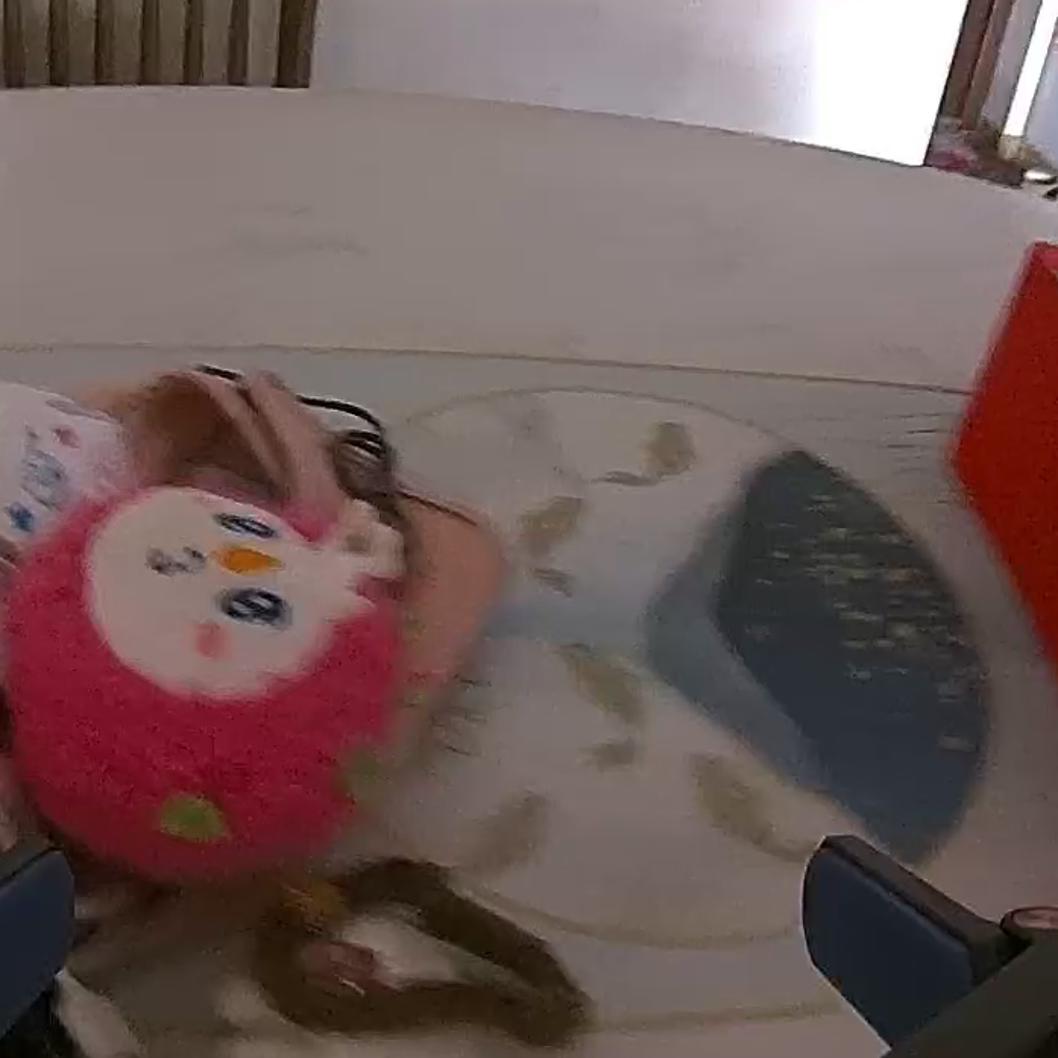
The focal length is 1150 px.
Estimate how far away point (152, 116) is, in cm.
63.1
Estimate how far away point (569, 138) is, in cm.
65.7
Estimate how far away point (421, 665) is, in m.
0.311
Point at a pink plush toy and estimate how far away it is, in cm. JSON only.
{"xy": [204, 659], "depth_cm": 23.4}
